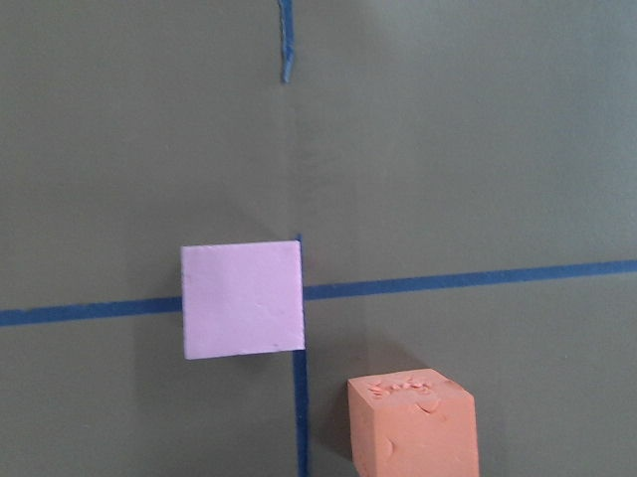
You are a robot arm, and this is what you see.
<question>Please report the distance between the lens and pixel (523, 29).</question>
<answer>34.1 cm.</answer>
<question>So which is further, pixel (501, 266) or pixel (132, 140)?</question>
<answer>Pixel (501, 266).</answer>
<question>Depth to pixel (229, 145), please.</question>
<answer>30.0 cm.</answer>
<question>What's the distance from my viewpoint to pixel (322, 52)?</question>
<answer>31.2 cm.</answer>
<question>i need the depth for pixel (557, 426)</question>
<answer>34.4 cm.</answer>
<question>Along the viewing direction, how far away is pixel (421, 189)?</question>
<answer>32.6 cm.</answer>
